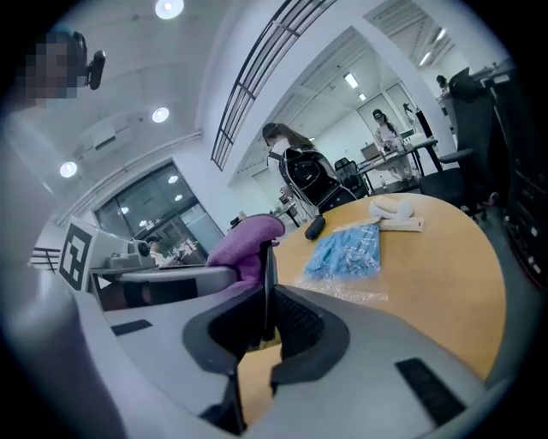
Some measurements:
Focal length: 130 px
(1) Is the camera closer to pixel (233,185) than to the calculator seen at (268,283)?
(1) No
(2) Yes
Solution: (1) No
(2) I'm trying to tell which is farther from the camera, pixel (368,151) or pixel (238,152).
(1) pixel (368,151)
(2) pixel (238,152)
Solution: (1) pixel (368,151)
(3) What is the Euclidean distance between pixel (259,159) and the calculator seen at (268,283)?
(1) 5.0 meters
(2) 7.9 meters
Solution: (1) 5.0 meters
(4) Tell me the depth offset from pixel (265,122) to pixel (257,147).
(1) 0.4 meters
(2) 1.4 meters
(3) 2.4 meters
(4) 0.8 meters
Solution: (2) 1.4 meters
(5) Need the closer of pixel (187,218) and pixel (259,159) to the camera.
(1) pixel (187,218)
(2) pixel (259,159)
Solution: (1) pixel (187,218)
